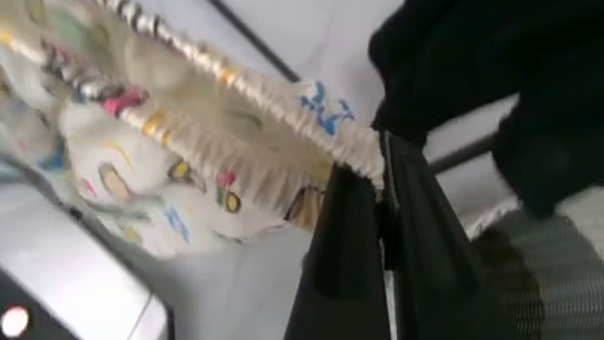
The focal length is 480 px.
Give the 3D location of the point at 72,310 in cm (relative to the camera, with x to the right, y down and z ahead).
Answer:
(-26.7, 16.5, 58.4)

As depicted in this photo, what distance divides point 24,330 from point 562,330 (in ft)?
2.780

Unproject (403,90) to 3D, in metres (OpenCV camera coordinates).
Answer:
(0.136, -0.106, 0.634)

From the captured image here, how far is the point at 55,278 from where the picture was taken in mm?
587

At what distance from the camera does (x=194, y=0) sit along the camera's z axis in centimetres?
99.8

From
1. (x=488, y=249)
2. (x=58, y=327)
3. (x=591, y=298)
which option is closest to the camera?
(x=58, y=327)

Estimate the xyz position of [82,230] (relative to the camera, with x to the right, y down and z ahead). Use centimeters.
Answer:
(-26.5, 7.4, 60.7)

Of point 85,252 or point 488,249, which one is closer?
point 85,252

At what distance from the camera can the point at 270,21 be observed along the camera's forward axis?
1043 mm

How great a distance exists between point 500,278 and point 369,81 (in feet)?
1.668

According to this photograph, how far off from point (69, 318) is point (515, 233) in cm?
74.5

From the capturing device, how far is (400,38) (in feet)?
2.082

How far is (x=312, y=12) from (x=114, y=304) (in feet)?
2.457

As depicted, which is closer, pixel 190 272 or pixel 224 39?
pixel 190 272

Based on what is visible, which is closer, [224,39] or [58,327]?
[58,327]

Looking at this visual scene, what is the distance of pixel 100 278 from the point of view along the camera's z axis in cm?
60.0

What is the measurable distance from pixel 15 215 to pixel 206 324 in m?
0.393

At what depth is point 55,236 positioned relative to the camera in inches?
23.50

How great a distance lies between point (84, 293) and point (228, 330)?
34.4cm

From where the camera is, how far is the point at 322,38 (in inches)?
42.30

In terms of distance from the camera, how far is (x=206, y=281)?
885 mm

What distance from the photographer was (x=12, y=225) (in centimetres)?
58.7

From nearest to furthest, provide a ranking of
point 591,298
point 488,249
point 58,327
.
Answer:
point 58,327, point 591,298, point 488,249
